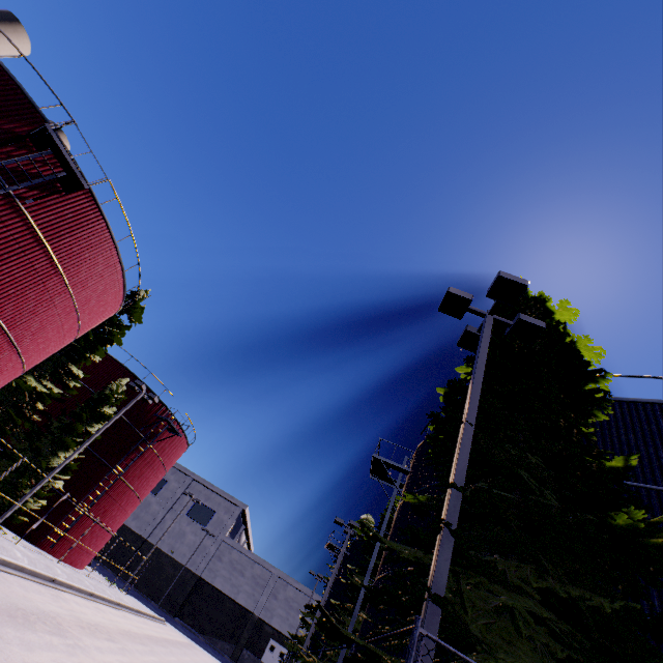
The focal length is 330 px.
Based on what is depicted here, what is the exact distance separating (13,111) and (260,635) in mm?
62482

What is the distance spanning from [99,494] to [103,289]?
17.4 meters

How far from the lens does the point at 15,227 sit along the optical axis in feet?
45.5

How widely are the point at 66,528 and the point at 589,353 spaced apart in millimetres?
33235

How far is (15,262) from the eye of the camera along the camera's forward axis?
14164mm

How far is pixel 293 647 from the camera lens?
4.92 m

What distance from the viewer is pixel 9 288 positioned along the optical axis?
1434 centimetres

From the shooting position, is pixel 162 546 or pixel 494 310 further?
pixel 162 546

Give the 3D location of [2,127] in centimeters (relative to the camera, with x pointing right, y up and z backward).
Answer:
(-1322, 818, -1332)

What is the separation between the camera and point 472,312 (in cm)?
853

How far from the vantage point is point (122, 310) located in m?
27.2

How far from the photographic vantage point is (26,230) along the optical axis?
1423 centimetres

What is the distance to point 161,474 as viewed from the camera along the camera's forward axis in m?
32.5

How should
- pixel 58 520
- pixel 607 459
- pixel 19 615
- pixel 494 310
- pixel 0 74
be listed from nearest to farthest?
pixel 607 459 → pixel 494 310 → pixel 19 615 → pixel 0 74 → pixel 58 520

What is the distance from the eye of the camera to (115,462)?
2709cm

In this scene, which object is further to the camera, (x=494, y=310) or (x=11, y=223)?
(x=11, y=223)

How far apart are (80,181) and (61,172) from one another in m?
1.47

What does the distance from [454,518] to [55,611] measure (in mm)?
16219

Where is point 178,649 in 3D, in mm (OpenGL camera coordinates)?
(-11099, -23062, -24078)

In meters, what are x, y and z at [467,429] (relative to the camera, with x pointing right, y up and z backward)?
(2.44, -1.76, -5.95)

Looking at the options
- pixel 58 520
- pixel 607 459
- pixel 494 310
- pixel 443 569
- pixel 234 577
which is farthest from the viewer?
pixel 234 577

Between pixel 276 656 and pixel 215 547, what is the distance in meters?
16.4
